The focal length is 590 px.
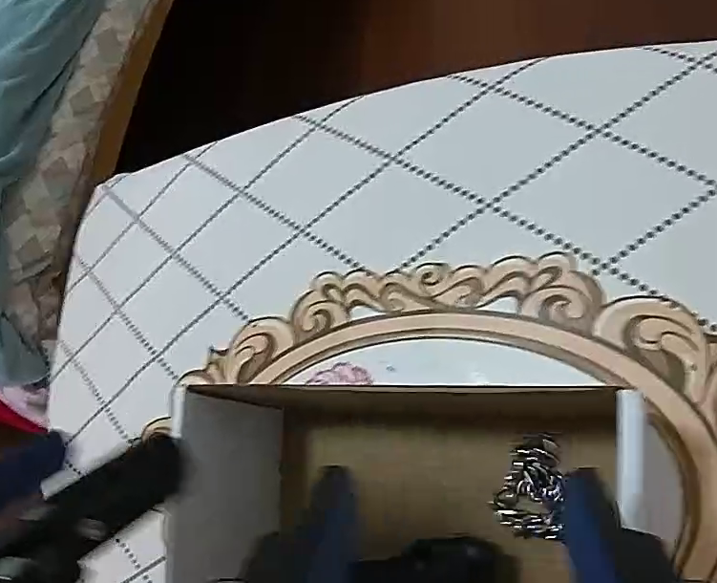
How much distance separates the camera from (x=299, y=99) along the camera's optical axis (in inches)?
40.58

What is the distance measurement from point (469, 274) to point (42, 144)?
51.7cm

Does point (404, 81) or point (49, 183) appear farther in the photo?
point (404, 81)

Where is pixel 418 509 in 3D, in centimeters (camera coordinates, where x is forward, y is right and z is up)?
(24.2, 2.4, -9.4)

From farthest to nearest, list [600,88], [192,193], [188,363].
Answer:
[192,193]
[188,363]
[600,88]

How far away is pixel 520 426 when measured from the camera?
226 millimetres

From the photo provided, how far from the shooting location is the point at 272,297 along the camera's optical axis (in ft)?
1.056

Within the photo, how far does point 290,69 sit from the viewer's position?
3.513 ft

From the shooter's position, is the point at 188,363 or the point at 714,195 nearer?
the point at 714,195

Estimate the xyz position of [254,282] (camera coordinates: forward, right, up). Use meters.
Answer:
(0.333, -0.059, 0.006)

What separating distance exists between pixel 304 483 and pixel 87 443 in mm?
199

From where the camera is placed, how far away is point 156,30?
72.6 cm

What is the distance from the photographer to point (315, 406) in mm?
256

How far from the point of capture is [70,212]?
1.924 ft

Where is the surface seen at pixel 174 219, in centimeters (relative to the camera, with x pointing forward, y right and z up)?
(39.1, -12.8, 5.0)

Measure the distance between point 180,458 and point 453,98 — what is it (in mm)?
229

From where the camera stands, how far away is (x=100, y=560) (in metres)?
0.346

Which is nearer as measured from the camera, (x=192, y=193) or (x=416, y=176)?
(x=416, y=176)

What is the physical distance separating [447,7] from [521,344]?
86.3 centimetres

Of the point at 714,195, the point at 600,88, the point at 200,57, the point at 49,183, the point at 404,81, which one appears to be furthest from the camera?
the point at 200,57

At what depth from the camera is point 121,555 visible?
1.100 feet

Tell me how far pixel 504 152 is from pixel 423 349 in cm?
10.3

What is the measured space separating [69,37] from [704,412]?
693 millimetres
